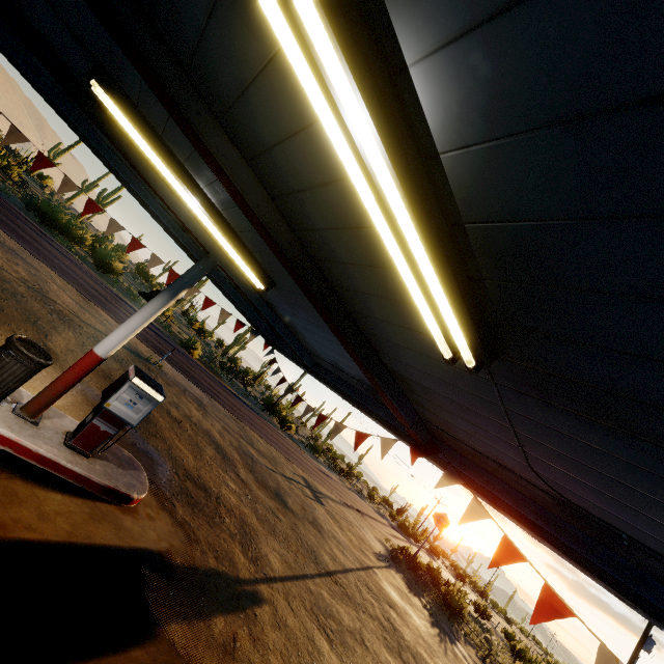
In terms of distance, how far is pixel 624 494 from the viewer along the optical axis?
2.24 m

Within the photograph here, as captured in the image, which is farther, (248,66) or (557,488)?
(557,488)

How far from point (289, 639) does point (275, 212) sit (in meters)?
7.87

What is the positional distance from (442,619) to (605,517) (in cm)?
2319

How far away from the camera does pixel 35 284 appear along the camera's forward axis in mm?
10531

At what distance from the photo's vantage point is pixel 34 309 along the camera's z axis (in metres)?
8.97

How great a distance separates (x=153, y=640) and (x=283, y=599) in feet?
13.6

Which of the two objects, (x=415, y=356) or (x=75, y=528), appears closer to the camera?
(x=415, y=356)

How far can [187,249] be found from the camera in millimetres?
7980

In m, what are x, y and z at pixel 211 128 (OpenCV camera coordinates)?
(-0.91, -1.53, 2.49)

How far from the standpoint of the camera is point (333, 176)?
1.98m

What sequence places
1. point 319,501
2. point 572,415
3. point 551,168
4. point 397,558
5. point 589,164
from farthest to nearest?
point 397,558 > point 319,501 > point 572,415 > point 551,168 > point 589,164

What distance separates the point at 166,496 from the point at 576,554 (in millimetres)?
7307

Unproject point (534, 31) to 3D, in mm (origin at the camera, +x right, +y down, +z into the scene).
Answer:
(533, -790, 873)

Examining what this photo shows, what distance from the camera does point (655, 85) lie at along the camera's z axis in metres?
0.79

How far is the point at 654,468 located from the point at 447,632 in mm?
22731

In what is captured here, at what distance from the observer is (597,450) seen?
209 centimetres

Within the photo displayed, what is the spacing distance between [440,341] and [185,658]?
17.7 feet

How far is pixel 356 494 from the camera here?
139ft

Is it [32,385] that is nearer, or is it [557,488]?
[557,488]

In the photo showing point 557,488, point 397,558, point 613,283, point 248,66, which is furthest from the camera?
point 397,558

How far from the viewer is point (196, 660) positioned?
174 inches

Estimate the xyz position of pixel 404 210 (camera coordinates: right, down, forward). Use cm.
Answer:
(32, -54, 146)
